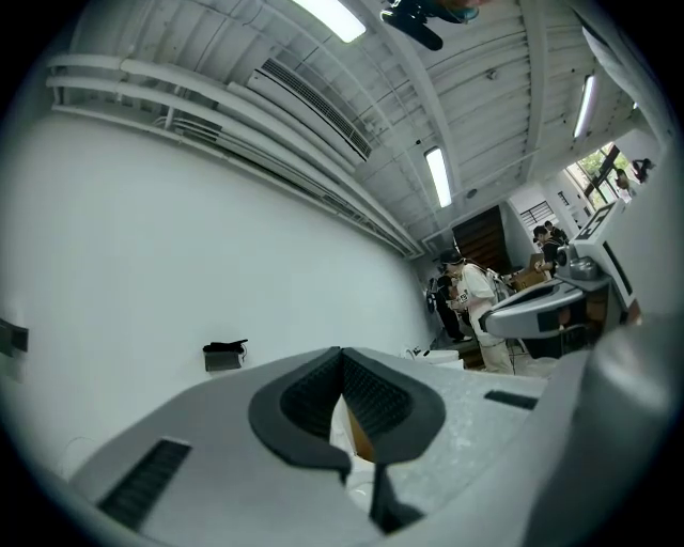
Identify the one closer to the camera: the spot at pixel (323, 283) or the spot at pixel (370, 219).
Options: the spot at pixel (370, 219) | the spot at pixel (323, 283)
Answer: the spot at pixel (323, 283)
Can you tell how far the spot at pixel (229, 354) is from the camera?
Options: 0.4 m | 0.3 m | 0.6 m
Answer: 0.6 m
The spot at pixel (337, 311) is how far from the camera?
Options: 2.7 m | 1.4 m | 0.7 m | 5.1 m
Answer: 1.4 m
Please verify whether the lens is less than 4 m from the spot at pixel (357, 247).
Options: No | Yes
Answer: Yes
